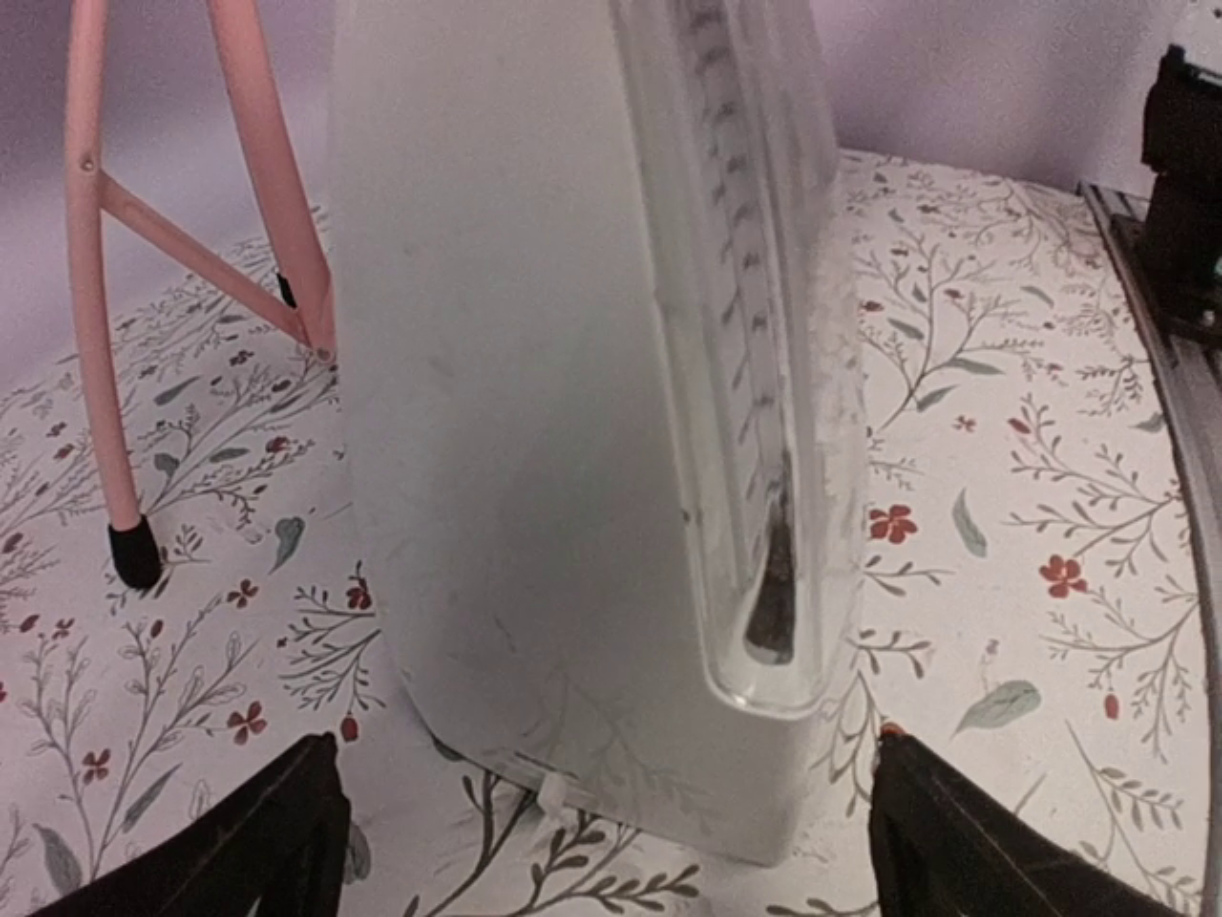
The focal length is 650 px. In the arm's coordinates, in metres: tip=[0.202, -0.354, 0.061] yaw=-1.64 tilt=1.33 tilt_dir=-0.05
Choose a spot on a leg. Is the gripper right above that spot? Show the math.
Leg: at (138, 558)
Spot straight below the gripper: (628, 866)
Error right in the image ~ -0.183 m
Error up in the image ~ 0.090 m
Image right, in the arm's axes = (cos(yaw), sin(yaw)) = (cos(-1.64), sin(-1.64)) = (-0.069, -0.998)
Image up, in the arm's axes = (-sin(yaw), cos(yaw)) = (0.998, -0.069)
Move = error right * image right + error up * image up = -0.183 * (-0.069, -0.998) + 0.090 * (0.998, -0.069) = (0.102, 0.176) m
Target = tip + move = (0.202, -0.354) + (0.102, 0.176) = (0.304, -0.178) m
Distance to move = sqrt(0.102**2 + 0.176**2) = 0.203 m
Lined up (within 0.02 m)? 0.203 >= 0.02, so no
